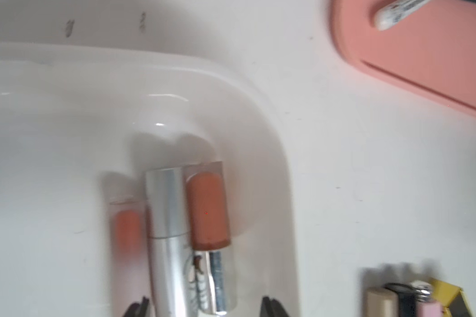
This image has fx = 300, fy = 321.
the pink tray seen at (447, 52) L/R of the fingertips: Right
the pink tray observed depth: 27.4 centimetres
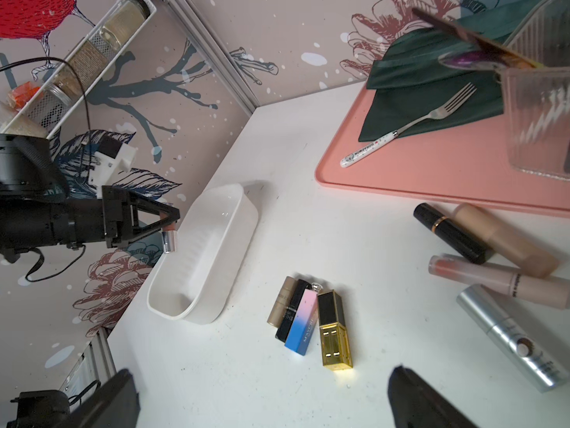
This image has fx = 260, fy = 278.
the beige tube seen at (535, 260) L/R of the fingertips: Right
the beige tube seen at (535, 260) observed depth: 21.3 centimetres
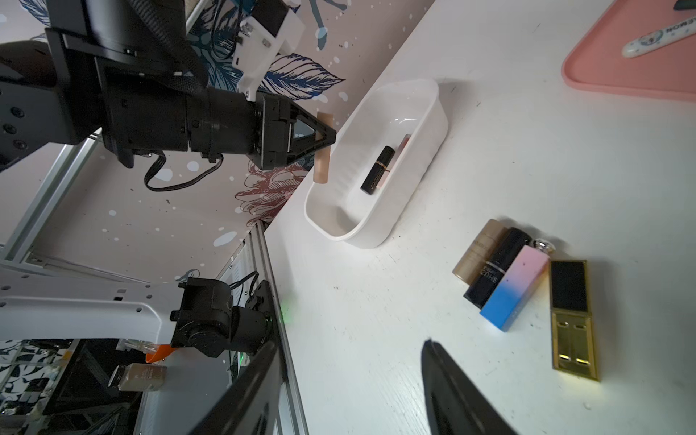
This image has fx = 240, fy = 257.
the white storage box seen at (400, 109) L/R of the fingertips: Right
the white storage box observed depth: 41.6 centimetres
